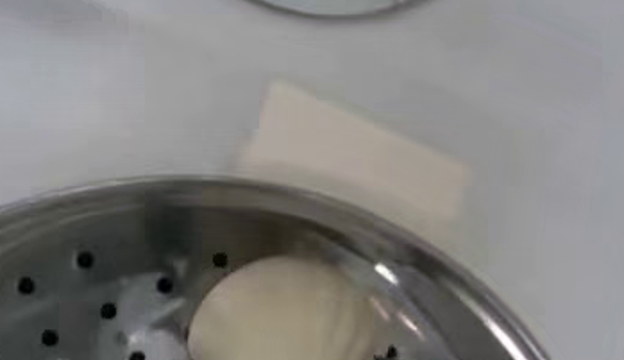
est. distance the surface at column 324, row 94 to the surface at column 290, row 110:
26mm
distance from the surface at column 458, row 205 to the surface at column 197, row 40:
213mm
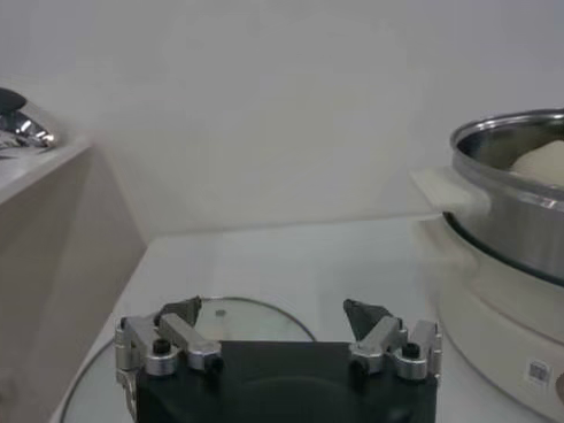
est. distance the surface at column 448, row 118 to the surface at column 325, row 258:
310mm
distance from the surface at column 492, row 27 to the steamer wall @ column 547, row 237:
430mm
